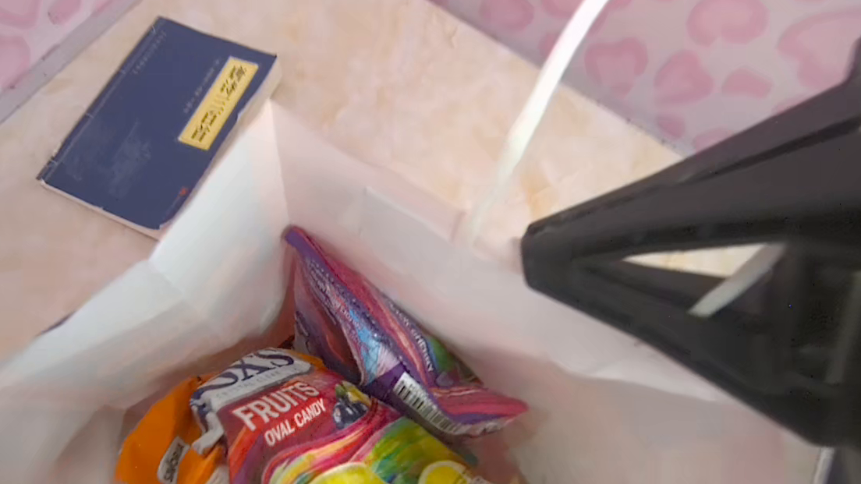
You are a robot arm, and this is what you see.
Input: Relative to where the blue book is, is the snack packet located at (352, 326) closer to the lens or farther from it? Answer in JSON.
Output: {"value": "closer"}
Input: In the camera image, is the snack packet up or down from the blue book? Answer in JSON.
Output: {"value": "down"}
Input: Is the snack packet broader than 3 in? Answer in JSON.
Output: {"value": false}
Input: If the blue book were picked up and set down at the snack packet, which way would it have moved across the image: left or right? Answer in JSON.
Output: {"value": "right"}
